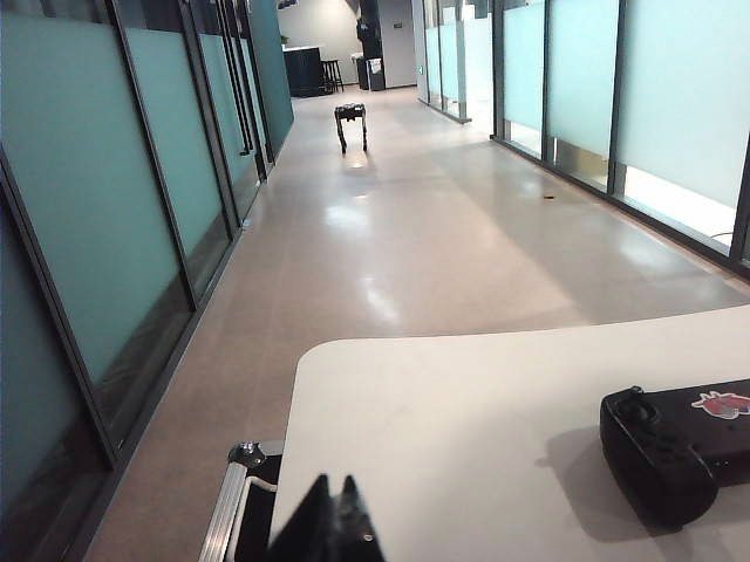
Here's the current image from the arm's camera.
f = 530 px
Input: From the fingertips, how far forward (along the gripper axis) is the red cartoon sticker at [728, 406] in cm? Return JSON.
Output: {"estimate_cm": 25.4}
Input: What's the left-right separation from the fingertips to the red cartoon sticker at [728, 406] in cm? Return JSON. Use signs: + is right.
Output: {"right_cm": 27.3}
